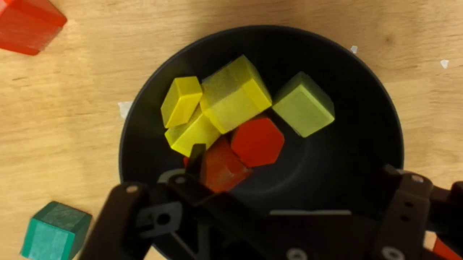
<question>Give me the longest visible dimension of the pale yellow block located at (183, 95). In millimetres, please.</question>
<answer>36</answer>
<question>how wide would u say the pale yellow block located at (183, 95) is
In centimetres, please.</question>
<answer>2.0</answer>
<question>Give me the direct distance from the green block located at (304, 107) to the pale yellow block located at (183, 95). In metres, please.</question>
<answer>0.079</answer>
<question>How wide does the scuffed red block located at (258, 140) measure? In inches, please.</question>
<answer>1.3</answer>
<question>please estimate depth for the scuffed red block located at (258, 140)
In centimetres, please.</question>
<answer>18.1</answer>
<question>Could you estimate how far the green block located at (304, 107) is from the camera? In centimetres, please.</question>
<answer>17.5</answer>
